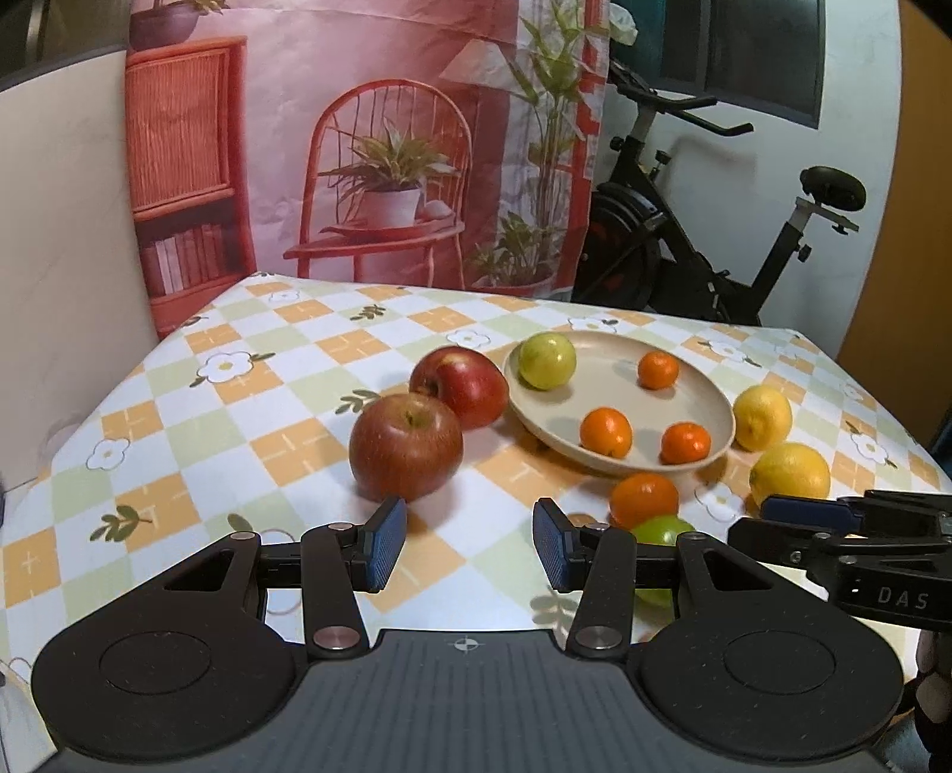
### Which is farther from the spot the photo was taken from, the beige plate or the exercise bike?
exercise bike

### Is the small orange at pixel (606, 430)'s width bigger than 0.02 m? True or false?
true

### Estimate the camera's range to the red apple at pixel (464, 379). Use m. Digits only.
0.287

### What's the camera's distance to the small orange at pixel (606, 430)? Use m. Digits only.
0.284

